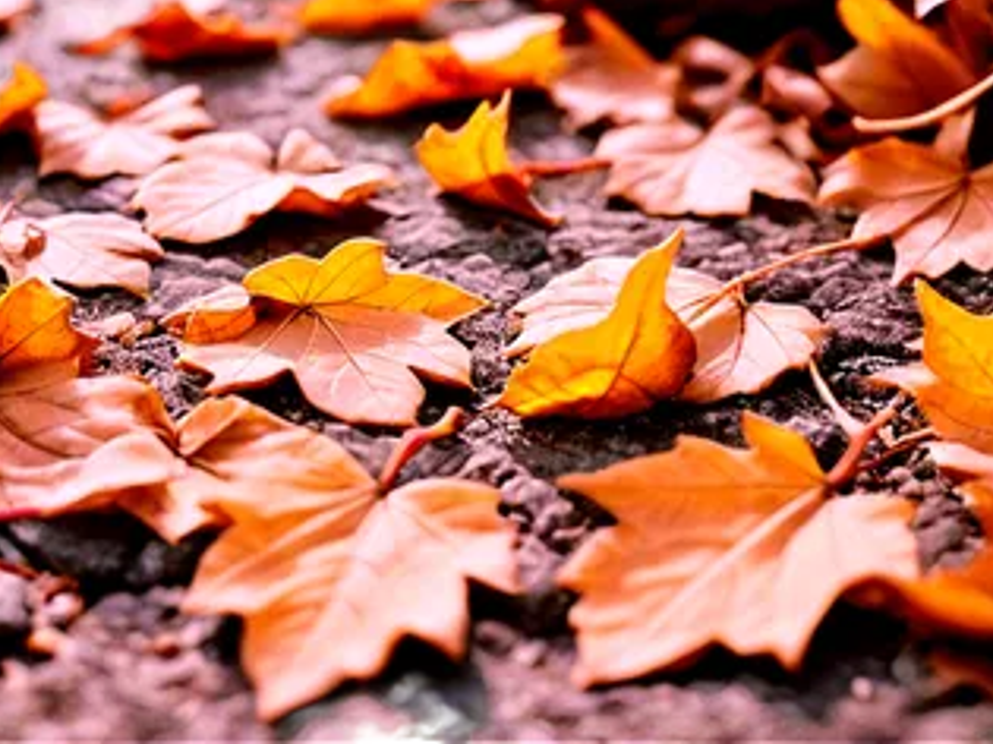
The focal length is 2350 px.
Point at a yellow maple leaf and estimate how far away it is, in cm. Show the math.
Pixel: (613, 354)
Endpoints: (521, 414), (682, 241)
Span in the image = √((682 − 521)² + (414 − 241)²) = 236 px
Real span ≈ 6.5 cm
Depth = focal length × real span ÷ span in the image = 2350 × 6.5 ÷ 236 = 64.7 cm
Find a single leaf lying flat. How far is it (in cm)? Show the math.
Pixel: (723, 553)
Endpoints: (562, 584), (909, 505)
Span in the image = √((909 − 562)² + (584 − 505)²) = 356 px
Real span ≈ 8.8 cm
Depth = focal length × real span ÷ span in the image = 2350 × 8.8 ÷ 356 = 58.1 cm
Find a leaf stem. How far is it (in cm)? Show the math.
Pixel: (777, 266)
Endpoints: (685, 307), (881, 238)
Span in the image = √((881 − 685)² + (307 − 238)²) = 208 px
Real span ≈ 6.5 cm
Depth = focal length × real span ÷ span in the image = 2350 × 6.5 ÷ 208 = 73.4 cm
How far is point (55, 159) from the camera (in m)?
0.815
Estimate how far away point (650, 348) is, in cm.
64.2
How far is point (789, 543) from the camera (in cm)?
58.2
